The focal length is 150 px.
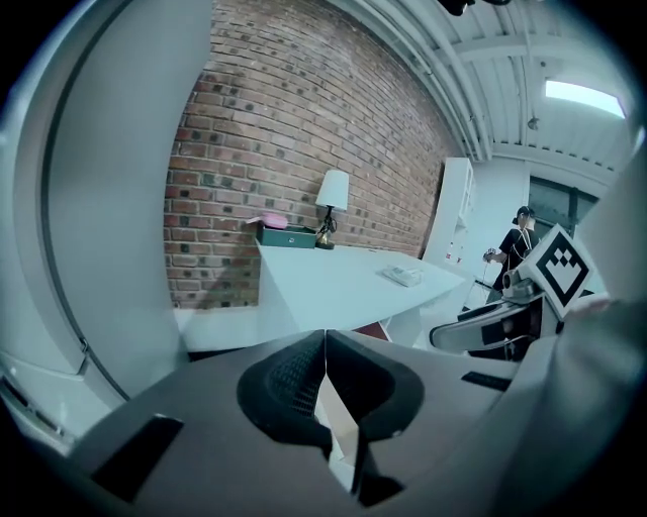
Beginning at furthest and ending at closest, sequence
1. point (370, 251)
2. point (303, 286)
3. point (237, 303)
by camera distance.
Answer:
point (370, 251) > point (237, 303) > point (303, 286)

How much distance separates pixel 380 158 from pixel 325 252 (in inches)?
32.86

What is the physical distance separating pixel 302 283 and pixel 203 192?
594 mm

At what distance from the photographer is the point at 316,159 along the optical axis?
0.737 meters

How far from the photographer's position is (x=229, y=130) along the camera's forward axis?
0.487 m

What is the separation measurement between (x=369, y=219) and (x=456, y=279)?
742mm

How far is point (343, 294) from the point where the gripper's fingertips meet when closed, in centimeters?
26.0

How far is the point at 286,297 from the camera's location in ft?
0.981

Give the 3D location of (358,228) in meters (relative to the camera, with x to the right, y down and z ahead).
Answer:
(0.242, -0.199, 1.057)

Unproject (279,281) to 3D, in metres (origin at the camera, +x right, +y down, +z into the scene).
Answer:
(-0.107, 0.059, 0.356)

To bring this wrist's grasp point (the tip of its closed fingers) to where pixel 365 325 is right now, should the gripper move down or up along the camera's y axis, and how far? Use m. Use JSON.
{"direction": "down", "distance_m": 0.083}

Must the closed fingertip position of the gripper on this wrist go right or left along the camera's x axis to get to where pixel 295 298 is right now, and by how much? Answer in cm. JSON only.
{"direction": "left", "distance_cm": 6.6}

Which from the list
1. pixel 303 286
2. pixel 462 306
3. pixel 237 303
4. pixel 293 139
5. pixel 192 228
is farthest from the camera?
pixel 462 306

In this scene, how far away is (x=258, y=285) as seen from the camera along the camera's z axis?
0.802 metres

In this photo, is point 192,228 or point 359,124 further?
point 359,124

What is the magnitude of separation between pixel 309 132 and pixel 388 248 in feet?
3.635

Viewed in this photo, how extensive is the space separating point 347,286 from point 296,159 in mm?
666

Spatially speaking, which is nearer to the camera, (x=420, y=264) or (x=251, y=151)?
(x=251, y=151)

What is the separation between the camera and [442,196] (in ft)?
4.833

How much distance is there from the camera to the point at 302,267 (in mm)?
477

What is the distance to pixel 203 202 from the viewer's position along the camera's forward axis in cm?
54.1

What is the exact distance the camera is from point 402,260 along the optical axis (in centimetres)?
101.8

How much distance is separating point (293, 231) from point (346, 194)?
13.25 inches

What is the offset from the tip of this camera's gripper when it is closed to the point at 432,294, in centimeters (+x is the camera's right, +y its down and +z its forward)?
(38.3, 8.3, 37.0)

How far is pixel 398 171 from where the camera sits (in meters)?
1.092

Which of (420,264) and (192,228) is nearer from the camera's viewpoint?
(192,228)

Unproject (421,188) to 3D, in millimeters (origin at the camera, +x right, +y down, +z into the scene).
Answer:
(989, -702, 1338)
